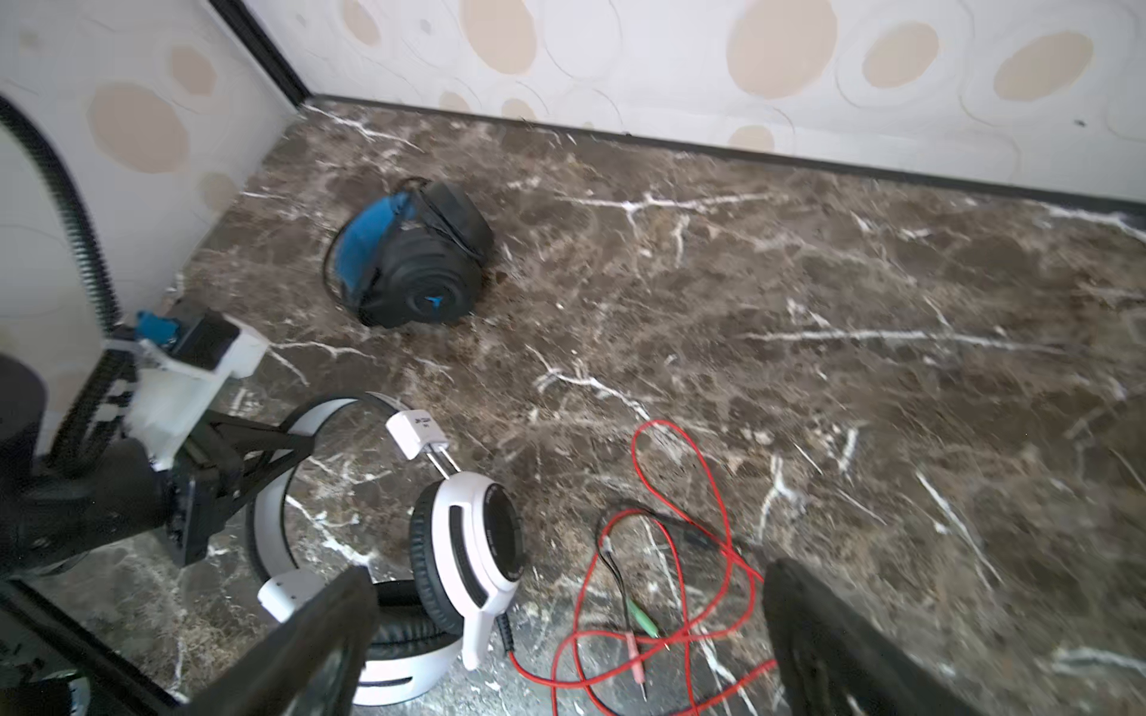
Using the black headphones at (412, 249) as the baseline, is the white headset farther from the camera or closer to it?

closer

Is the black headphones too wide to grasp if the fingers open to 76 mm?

Yes

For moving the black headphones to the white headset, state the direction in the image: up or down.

down

